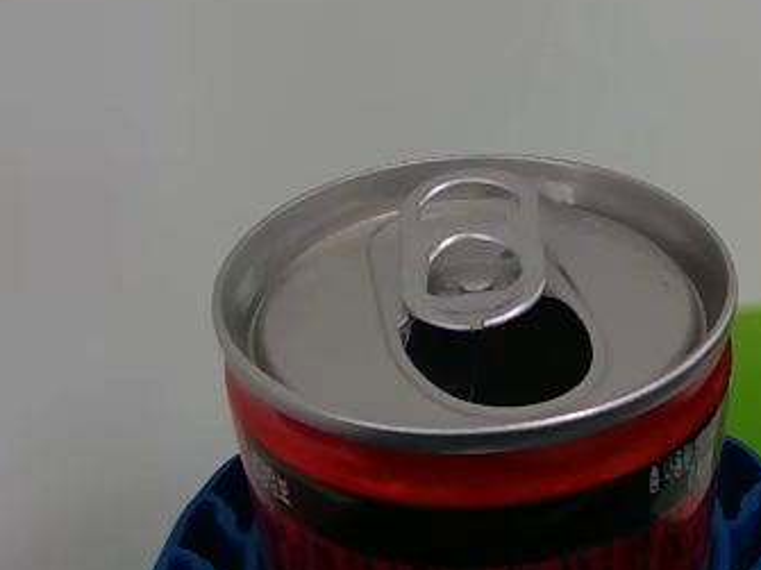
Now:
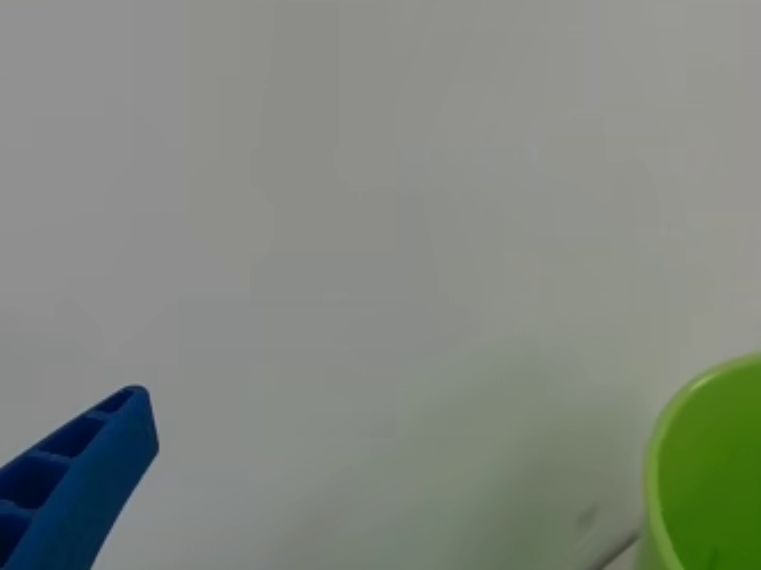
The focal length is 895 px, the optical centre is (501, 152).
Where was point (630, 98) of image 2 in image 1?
[638, 77]
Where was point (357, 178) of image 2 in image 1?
[403, 119]
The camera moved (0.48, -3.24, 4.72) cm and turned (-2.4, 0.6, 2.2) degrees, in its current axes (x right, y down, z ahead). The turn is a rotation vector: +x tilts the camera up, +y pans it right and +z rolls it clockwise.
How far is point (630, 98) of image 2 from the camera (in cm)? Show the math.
Same point in image 1: (638, 77)
Lens distortion: small
With the camera's turn undone = (638, 77) rotated by (2.4, -0.6, -2.2) degrees = (625, 34)
Disparity in y = 34 − 98 = -64 px
Pixels from centre = 34 − 152 = -118 px
Depth = (focal length × move down − pixels from centre × move ahead) ÷ disparity = (895 × (-3.24) − (-118) × 4.72) ÷ (-64) = (-2899.8 − (-556.96)) ÷ (-64) = -2342.84 ÷ (-64) = 36.6 cm
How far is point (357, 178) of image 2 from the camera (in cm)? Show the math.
Same point in image 1: (403, 119)
Lens distortion: small
With the camera's turn undone = (403, 119) rotated by (2.4, -0.6, -2.2) degrees = (391, 85)
Disparity in y = 85 − 178 = -93 px
Pixels from centre = 85 − 152 = -67 px
Depth = (focal length × move down − pixels from centre × move ahead) ÷ disparity = (895 × (-3.24) − (-67) × 4.72) ÷ (-93) = (-2899.8 − (-316.24)) ÷ (-93) = -2583.56 ÷ (-93) = 27.8 cm
